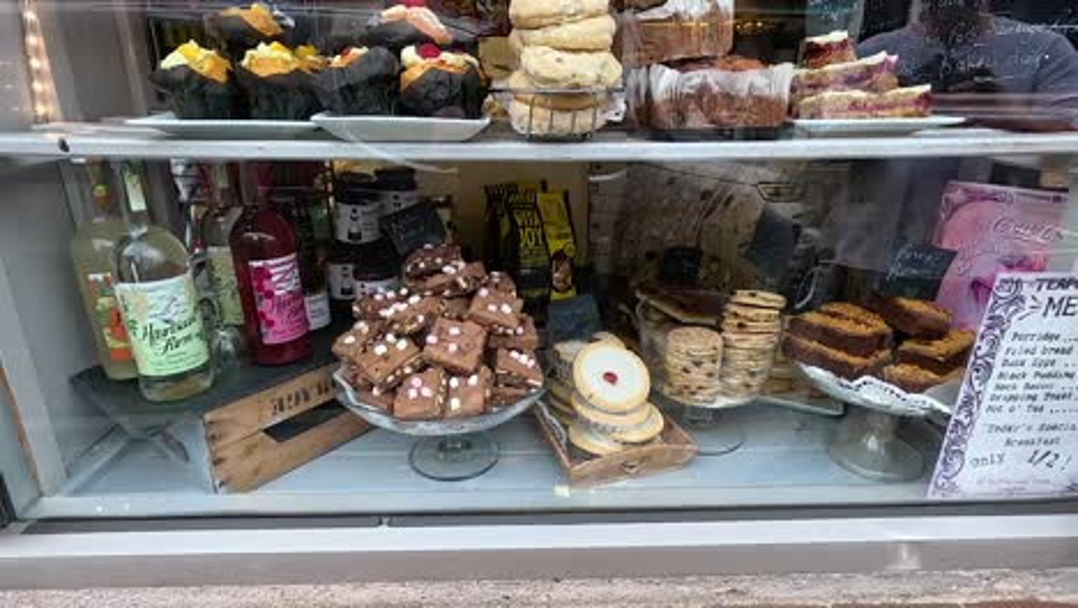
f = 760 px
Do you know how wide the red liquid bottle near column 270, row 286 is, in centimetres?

8.8 cm.

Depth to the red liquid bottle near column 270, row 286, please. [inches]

42.4 in.

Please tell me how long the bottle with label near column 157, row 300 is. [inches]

13.0 in.

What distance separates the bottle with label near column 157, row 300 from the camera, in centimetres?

100.5 cm.

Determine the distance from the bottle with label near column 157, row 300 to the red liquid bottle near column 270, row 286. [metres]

0.145 m.

